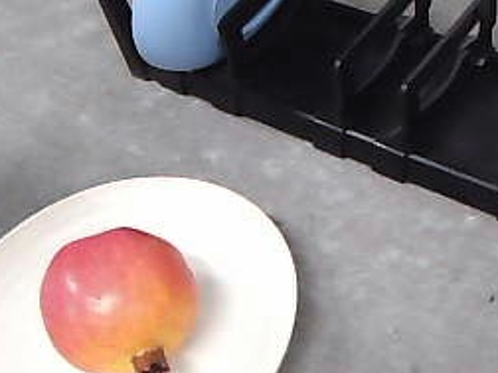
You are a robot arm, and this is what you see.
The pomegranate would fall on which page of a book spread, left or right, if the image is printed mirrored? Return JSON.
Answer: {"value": "right"}
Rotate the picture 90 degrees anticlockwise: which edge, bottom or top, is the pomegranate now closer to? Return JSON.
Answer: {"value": "bottom"}
